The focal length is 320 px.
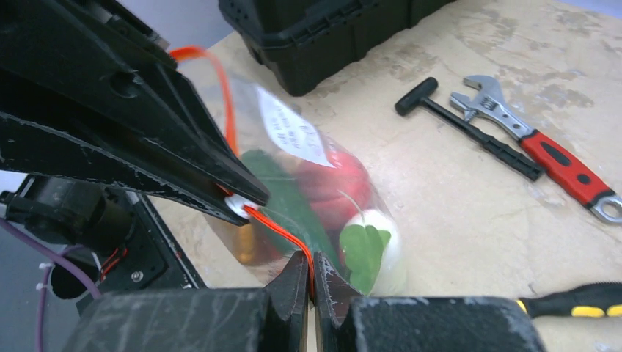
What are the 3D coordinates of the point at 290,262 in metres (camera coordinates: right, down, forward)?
(-0.010, 0.031, 0.121)

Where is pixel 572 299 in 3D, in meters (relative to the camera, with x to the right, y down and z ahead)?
(0.235, 0.110, 0.288)

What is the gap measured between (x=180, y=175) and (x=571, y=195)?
412mm

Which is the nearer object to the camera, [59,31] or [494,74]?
[59,31]

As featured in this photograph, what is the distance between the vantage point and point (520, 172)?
0.383 metres

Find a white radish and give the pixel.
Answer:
[392,255]

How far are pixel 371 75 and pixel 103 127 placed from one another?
46.7 centimetres

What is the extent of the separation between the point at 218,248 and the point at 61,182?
0.186 meters

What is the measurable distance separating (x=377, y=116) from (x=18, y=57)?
43.0 centimetres

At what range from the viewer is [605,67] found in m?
0.440

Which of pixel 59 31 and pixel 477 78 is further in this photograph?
pixel 477 78

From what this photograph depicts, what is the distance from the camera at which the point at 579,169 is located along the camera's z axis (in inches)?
14.11

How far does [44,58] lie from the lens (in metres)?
0.086

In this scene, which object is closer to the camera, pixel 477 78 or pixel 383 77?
pixel 477 78

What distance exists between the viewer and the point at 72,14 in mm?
92

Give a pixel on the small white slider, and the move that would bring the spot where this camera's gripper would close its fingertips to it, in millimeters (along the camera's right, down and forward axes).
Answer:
(239, 206), offset (-33, -24, 2)

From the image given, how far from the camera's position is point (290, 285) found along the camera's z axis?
0.095 m

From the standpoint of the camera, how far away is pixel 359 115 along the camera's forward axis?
0.481m

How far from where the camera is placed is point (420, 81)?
19.39 inches
